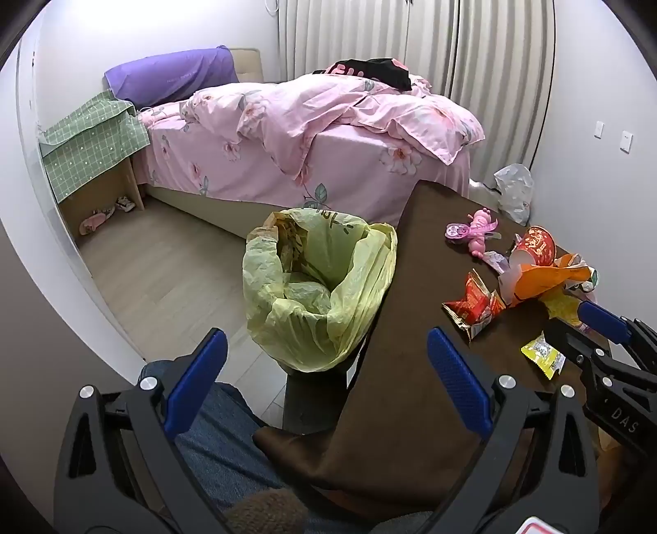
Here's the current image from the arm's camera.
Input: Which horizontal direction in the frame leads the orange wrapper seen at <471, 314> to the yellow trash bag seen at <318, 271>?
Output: Left
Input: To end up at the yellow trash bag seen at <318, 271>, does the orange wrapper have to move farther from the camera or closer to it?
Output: Farther
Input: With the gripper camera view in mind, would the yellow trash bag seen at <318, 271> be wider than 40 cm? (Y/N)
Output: N
